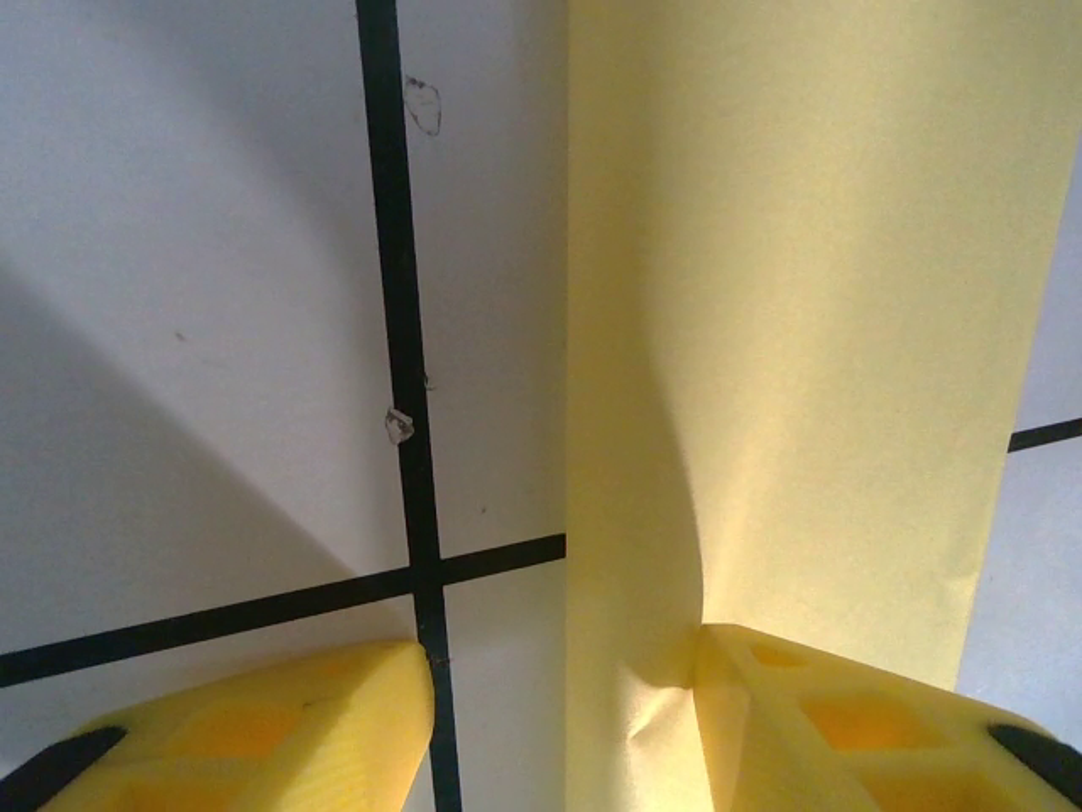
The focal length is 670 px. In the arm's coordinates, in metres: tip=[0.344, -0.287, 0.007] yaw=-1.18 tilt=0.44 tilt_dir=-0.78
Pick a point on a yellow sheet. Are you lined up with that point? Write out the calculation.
Yellow sheet: pixel (820, 186)
Where the gripper would land: (539, 641)
Error right in the image ~ 0.040 m
Error up in the image ~ 0.063 m
Image right, in the arm's axes = (cos(yaw), sin(yaw)) = (cos(-1.18), sin(-1.18)) = (0.381, -0.925)
Image up, in the arm's axes = (-sin(yaw), cos(yaw)) = (0.925, 0.381)
Move = error right * image right + error up * image up = 0.040 * (0.381, -0.925) + 0.063 * (0.925, 0.381) = (0.074, -0.013) m
Target = tip + move = (0.344, -0.287) + (0.074, -0.013) = (0.418, -0.300) m
Distance to move = sqrt(0.074**2 + (-0.013)**2) = 0.075 m
Lined up (within 0.02 m)? 0.075 >= 0.02, so no
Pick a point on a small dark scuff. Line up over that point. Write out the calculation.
Small dark scuff: pixel (423, 97)
Where the gripper would land: (539, 641)
Error right in the image ~ -0.014 m
Error up in the image ~ 0.072 m
Image right, in the arm's axes = (cos(yaw), sin(yaw)) = (cos(-1.18), sin(-1.18)) = (0.381, -0.925)
Image up, in the arm's axes = (-sin(yaw), cos(yaw)) = (0.925, 0.381)
Move = error right * image right + error up * image up = -0.014 * (0.381, -0.925) + 0.072 * (0.925, 0.381) = (0.061, 0.040) m
Target = tip + move = (0.344, -0.287) + (0.061, 0.040) = (0.405, -0.247) m
Distance to move = sqrt(0.061**2 + 0.040**2) = 0.073 m
Lined up already (within 0.02 m)? 0.073 >= 0.02, so no
